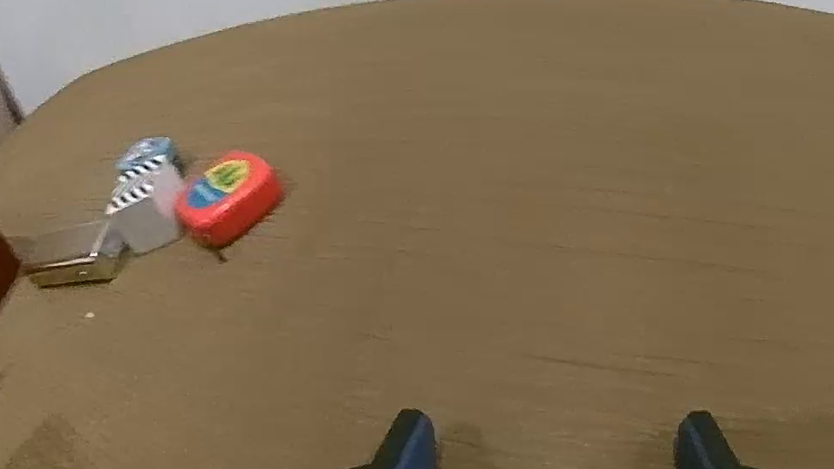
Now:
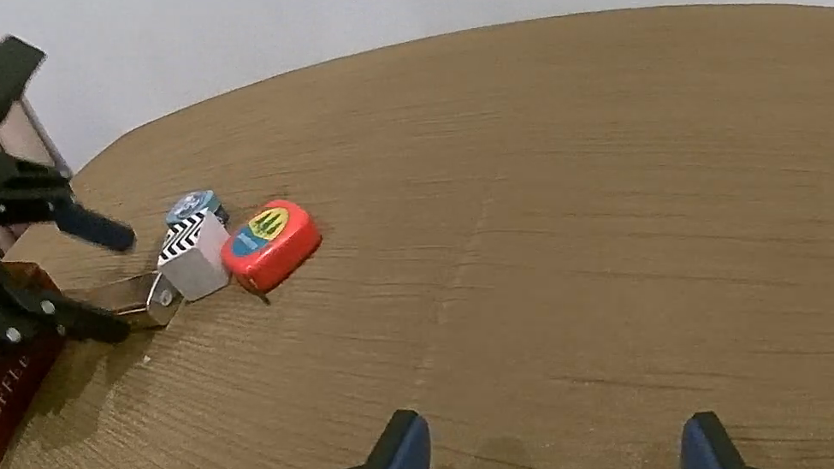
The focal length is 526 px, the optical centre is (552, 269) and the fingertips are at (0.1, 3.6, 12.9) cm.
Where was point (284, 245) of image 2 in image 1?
[244, 199]
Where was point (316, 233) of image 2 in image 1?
[279, 187]
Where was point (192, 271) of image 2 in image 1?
[143, 222]
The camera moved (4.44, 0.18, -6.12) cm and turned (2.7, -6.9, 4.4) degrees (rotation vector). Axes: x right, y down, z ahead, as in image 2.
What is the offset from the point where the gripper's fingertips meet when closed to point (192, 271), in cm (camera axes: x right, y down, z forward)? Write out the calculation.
Same point in image 1: (143, 222)
Lens distortion: too large to triangulate
Depth ≈ 23.1 cm
Right of the camera ≈ -19.1 cm
Down from the camera ≈ 0.1 cm
From the fingertips = (right, down, depth) - fingertips = (-19.1, 0.1, 23.1) - (0.1, 3.6, 12.9) = (-19.2, -3.5, 10.2) cm
Between the fingers? no
